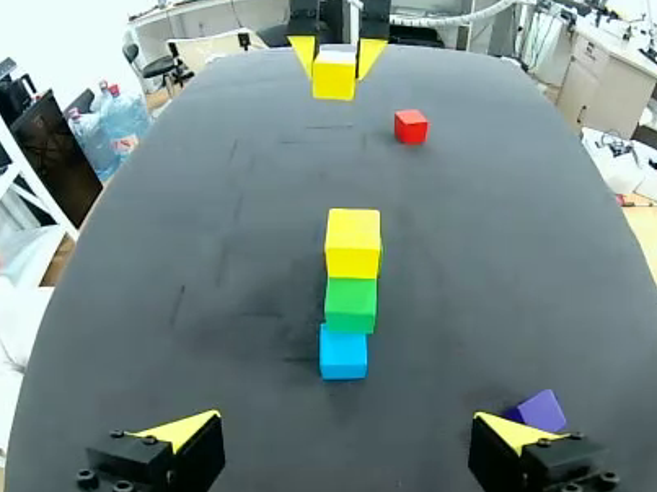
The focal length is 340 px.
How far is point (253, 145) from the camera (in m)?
0.391
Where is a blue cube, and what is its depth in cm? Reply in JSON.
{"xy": [341, 351], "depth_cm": 21.9}
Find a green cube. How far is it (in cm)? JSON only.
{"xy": [349, 297], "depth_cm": 20.5}
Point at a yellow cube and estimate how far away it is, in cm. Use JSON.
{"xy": [352, 228], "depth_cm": 19.6}
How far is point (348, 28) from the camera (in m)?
1.828
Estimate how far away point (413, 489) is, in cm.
19.7
